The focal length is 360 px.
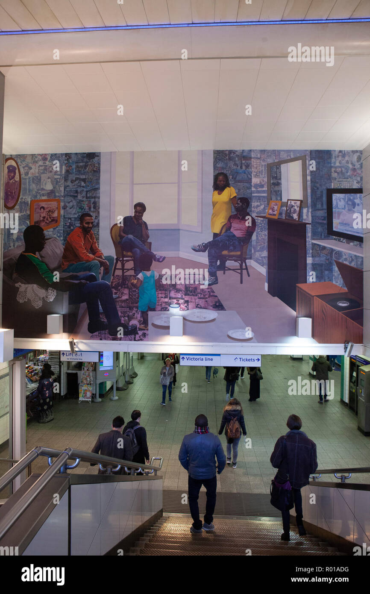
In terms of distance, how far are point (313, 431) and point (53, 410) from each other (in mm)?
6437

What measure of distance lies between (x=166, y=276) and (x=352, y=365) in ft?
19.0

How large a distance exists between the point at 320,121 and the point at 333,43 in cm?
156

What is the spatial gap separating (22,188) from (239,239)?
4423 millimetres

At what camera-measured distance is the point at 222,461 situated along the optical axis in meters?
4.08

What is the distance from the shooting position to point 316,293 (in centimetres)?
684

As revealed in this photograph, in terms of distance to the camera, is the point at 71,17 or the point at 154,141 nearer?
the point at 71,17

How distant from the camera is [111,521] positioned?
3.01 metres

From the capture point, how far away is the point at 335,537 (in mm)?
3768

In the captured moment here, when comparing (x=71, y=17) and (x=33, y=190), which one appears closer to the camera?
(x=71, y=17)

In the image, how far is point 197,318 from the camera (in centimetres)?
698

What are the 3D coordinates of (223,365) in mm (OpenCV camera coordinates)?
(718, 1266, 6777)

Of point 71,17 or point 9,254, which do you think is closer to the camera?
point 71,17

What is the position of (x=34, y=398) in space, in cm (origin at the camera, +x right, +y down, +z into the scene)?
(-385, 260, 935)

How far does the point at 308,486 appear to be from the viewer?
510 cm

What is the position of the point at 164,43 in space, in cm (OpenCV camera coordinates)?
(-27, -334, 480)

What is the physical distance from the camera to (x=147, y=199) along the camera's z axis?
7.05 metres

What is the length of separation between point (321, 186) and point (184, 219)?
2.63 meters

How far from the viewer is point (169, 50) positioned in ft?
15.9

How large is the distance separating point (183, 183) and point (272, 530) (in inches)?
226

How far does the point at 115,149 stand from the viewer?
23.3ft

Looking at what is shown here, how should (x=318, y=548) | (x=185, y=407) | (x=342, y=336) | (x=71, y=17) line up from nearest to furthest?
1. (x=318, y=548)
2. (x=71, y=17)
3. (x=342, y=336)
4. (x=185, y=407)

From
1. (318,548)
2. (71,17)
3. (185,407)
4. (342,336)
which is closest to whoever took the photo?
(318,548)
